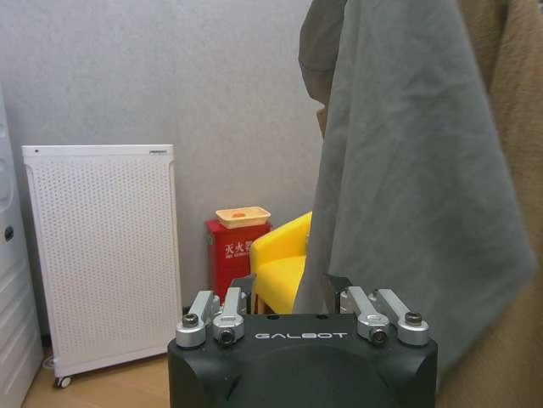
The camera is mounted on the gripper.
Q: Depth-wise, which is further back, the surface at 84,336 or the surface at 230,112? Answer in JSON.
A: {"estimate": "surface at 230,112"}
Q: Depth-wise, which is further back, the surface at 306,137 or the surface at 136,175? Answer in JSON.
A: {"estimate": "surface at 306,137"}
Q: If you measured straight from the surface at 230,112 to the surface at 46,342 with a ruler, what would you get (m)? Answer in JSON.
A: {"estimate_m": 1.58}
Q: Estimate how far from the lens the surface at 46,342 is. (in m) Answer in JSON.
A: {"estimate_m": 1.54}
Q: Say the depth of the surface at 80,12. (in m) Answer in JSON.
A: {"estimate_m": 1.46}
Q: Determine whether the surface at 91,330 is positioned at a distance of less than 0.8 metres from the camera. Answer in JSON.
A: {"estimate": false}
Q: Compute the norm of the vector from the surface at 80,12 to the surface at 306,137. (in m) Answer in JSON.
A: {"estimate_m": 1.43}
